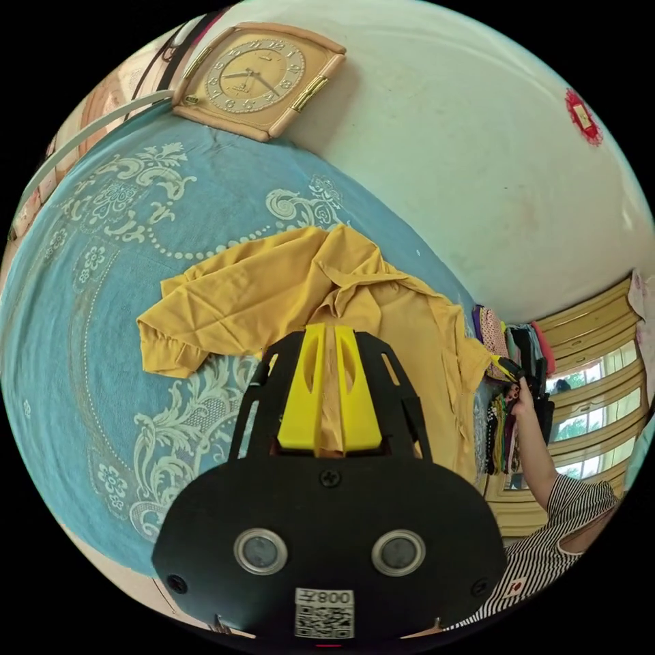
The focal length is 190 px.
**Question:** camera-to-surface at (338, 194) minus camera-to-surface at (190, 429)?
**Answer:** 12.3 inches

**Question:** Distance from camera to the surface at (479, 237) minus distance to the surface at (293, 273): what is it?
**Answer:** 14.7 inches

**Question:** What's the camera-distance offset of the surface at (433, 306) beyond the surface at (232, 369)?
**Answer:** 13.5 inches

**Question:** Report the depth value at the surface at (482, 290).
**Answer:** 39.6 inches

